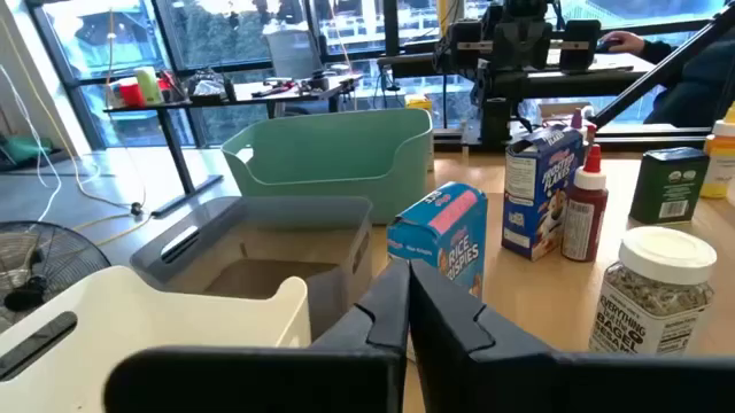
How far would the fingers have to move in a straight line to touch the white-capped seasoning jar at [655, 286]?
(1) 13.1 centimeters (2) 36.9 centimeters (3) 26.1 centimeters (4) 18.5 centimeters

4

